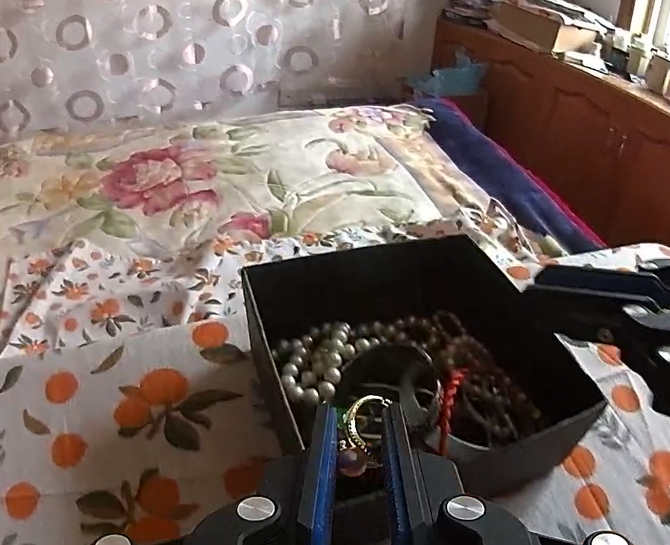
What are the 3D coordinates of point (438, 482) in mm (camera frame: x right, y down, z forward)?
(20, 42, 85)

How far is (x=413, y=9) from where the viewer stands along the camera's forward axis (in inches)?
74.59

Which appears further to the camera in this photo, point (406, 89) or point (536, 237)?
point (406, 89)

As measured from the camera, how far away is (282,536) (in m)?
0.073

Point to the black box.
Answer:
(269, 317)

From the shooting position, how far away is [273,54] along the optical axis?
6.074 feet

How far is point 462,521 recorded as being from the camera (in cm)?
7.0

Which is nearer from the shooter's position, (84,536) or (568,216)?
(84,536)

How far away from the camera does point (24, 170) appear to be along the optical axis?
95.4 centimetres

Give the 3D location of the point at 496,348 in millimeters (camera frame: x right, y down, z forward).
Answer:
(86, 40, 235)

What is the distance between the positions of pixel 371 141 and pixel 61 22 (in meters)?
1.362

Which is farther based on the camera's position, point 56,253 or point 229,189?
point 229,189

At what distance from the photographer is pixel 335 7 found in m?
1.783

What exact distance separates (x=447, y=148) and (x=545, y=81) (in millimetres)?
662

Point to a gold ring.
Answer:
(354, 410)

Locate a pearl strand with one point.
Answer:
(315,361)

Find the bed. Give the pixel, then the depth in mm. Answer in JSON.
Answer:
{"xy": [131, 180], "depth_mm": 961}

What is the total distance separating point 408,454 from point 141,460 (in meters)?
0.158

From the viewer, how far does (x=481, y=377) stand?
8.37 inches

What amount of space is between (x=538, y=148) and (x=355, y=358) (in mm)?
1655

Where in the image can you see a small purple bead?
(352, 457)

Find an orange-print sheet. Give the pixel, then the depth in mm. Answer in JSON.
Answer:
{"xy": [18, 469], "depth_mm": 182}

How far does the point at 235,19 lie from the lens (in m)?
1.700
